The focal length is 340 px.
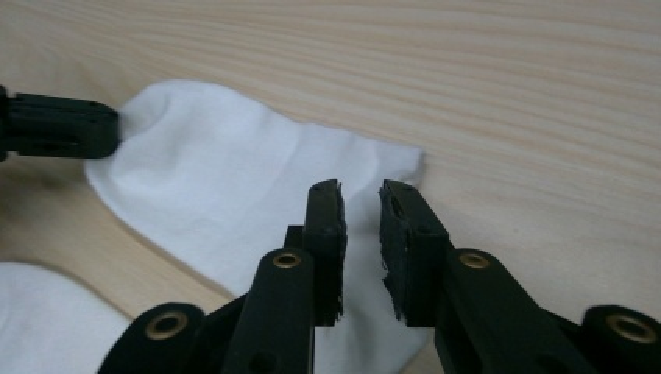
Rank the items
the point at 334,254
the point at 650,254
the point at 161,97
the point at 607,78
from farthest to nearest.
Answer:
the point at 161,97
the point at 607,78
the point at 650,254
the point at 334,254

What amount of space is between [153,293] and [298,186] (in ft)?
0.246

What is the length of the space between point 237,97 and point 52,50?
0.175 m

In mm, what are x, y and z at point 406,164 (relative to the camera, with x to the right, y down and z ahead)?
(31, -9, 137)

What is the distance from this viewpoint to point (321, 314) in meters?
0.077

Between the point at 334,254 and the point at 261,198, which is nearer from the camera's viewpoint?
the point at 334,254

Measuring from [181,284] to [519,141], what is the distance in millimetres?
151

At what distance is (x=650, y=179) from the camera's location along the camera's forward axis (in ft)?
0.399

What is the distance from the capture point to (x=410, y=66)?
16.8 centimetres

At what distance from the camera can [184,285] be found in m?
0.139

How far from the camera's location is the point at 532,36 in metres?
0.162

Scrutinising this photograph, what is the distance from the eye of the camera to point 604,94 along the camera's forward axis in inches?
5.53

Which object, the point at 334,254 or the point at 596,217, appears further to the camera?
the point at 596,217

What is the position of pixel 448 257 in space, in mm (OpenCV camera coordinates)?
(25, 15, 71)

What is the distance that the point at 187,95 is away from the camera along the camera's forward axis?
0.180m

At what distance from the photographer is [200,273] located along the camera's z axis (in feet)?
0.459

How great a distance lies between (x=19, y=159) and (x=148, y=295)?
13.4 cm

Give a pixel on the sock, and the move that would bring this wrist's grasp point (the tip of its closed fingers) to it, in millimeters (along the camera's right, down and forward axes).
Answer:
(226,170), offset (-58, -14, 49)
